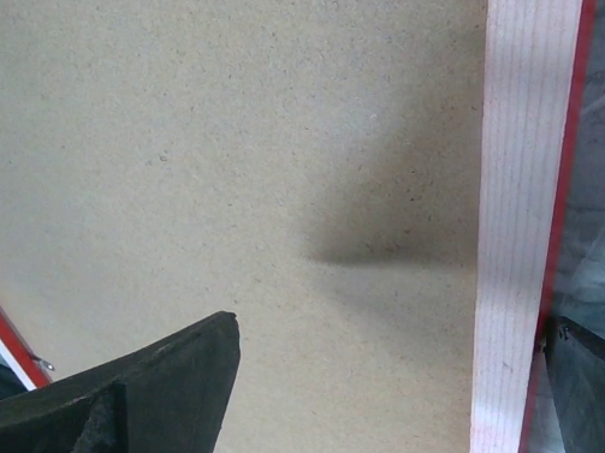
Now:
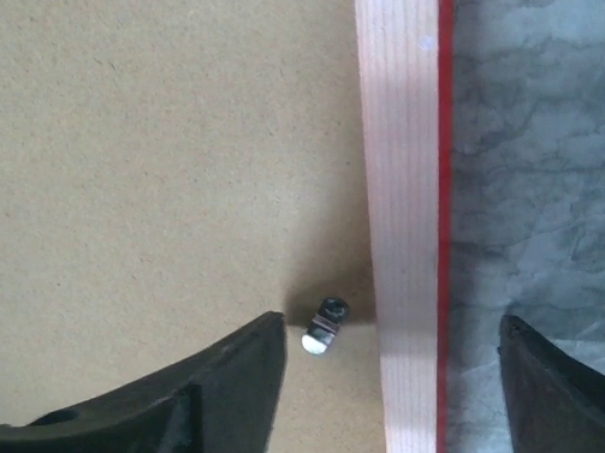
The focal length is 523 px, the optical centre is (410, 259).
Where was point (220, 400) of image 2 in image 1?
on the gripper
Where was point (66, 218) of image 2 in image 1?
out of view
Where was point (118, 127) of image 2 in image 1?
out of view
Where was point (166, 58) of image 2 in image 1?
out of view
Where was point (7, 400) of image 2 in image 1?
[42, 181]
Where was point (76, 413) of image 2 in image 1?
on the gripper
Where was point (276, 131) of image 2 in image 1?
out of view
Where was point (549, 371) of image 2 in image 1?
on the gripper
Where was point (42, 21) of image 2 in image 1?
out of view
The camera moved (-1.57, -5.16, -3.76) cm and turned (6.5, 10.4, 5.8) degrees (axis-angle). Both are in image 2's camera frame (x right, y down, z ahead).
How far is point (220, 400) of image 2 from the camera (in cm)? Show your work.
In image 1: it moves with the camera, so can't triangulate
Depth ≈ 9.8 cm
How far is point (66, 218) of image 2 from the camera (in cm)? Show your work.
In image 1: out of view, so can't triangulate
Depth ≈ 15.6 cm
